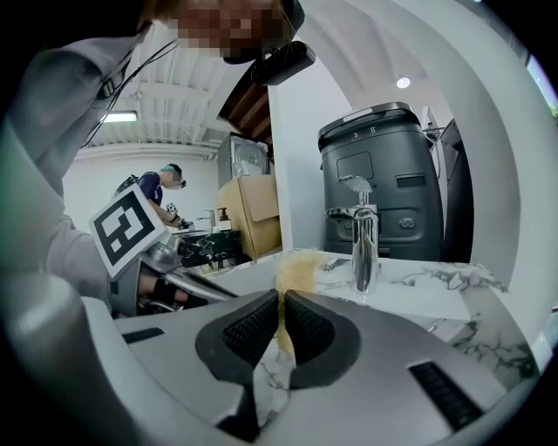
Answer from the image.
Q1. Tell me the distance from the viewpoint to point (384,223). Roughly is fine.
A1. 47 cm.

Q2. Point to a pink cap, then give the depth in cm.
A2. Not found.

